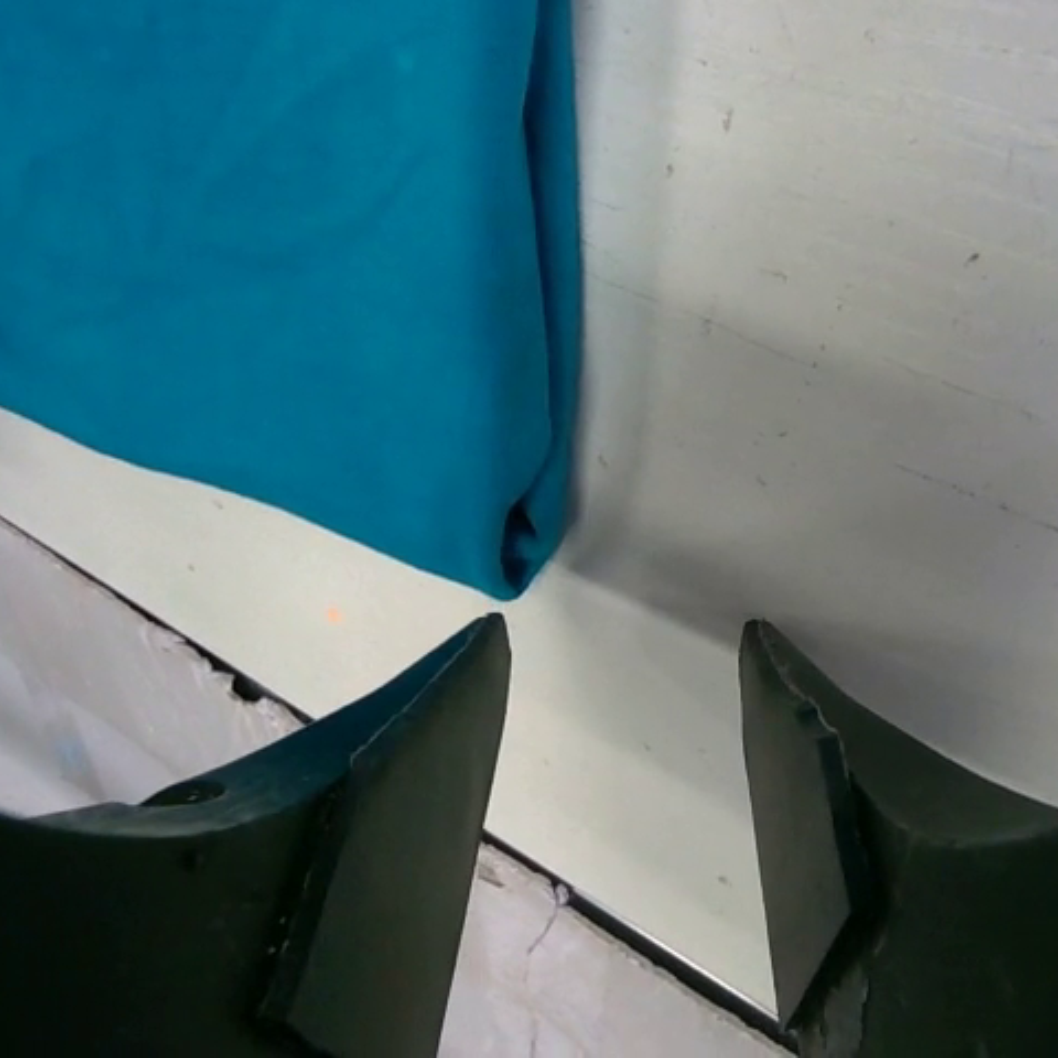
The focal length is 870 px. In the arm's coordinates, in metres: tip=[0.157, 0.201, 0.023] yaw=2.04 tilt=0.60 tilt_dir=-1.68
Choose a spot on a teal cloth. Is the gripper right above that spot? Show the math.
Teal cloth: pixel (270, 232)
Where the gripper would land: (654, 605)
Error right in the image ≈ -0.069 m
Error up in the image ≈ 0.060 m
Image right, in the arm's axes = (cos(yaw), sin(yaw)) = (cos(2.04), sin(2.04)) = (-0.452, 0.892)
Image up, in the arm's axes = (-sin(yaw), cos(yaw)) = (-0.892, -0.452)
Move = error right × image right + error up × image up = -0.069 × (-0.452, 0.892) + 0.060 × (-0.892, -0.452) = (-0.022, -0.089) m
Goal = tip + move = (0.157, 0.201) + (-0.022, -0.089) = (0.135, 0.112) m
Length of the move = √((-0.022)² + (-0.089)²) = 0.092 m
Lined up (within 0.02 m)? 0.092 ≥ 0.02, so no
